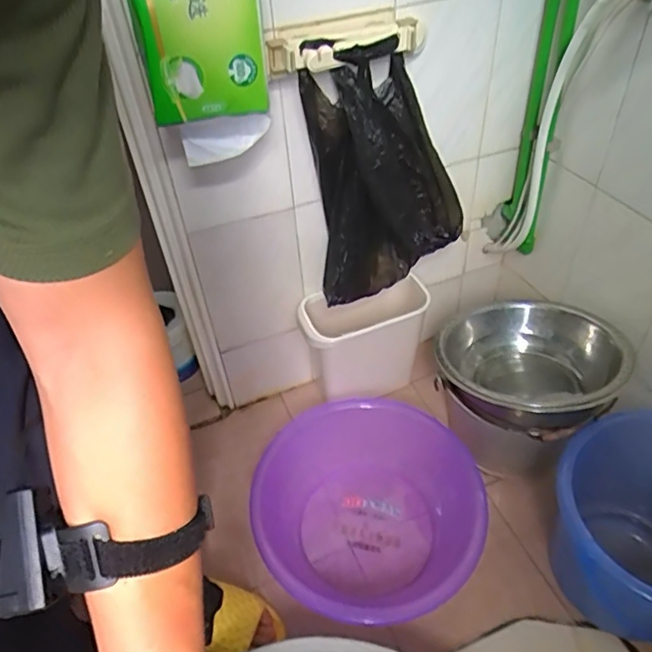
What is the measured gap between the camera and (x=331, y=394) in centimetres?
121.5

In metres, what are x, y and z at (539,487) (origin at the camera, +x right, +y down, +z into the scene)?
(0.425, 0.322, 1.086)

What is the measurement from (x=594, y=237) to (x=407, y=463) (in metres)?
0.580

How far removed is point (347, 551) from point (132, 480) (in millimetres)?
872

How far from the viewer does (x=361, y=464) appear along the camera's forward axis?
116.9 cm

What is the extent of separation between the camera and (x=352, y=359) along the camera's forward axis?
46.78 inches

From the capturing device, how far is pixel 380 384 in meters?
1.230

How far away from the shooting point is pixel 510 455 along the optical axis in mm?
1126

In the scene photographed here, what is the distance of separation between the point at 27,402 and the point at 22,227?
34.3 cm

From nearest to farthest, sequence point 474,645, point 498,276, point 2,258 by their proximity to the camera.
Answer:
point 2,258 < point 474,645 < point 498,276

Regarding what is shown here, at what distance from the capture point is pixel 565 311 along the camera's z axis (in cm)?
108.9

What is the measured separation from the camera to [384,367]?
3.968 feet

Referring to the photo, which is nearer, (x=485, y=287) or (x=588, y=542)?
(x=588, y=542)

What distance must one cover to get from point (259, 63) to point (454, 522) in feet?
2.843

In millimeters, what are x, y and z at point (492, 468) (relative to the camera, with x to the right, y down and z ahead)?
(354, 303, 1160)

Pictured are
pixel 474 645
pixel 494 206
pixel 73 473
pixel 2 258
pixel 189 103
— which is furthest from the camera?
pixel 494 206

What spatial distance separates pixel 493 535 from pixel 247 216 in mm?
777

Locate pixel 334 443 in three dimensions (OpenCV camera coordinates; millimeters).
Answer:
(19, 258, 1199)

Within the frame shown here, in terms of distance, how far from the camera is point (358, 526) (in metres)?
1.090

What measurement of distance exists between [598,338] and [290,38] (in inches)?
29.86

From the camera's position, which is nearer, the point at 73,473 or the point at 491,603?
the point at 73,473

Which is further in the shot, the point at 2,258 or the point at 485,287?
the point at 485,287

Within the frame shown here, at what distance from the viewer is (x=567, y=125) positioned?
101.0cm
